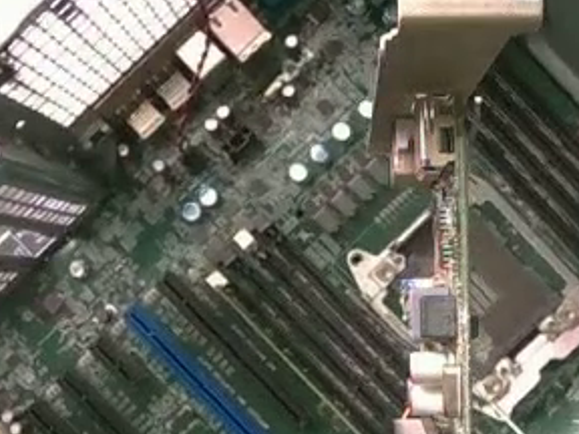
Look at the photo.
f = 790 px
Locate the motherboard and estimate the distance from the camera (mm).
Answer:
<250, 312>, 339 millimetres
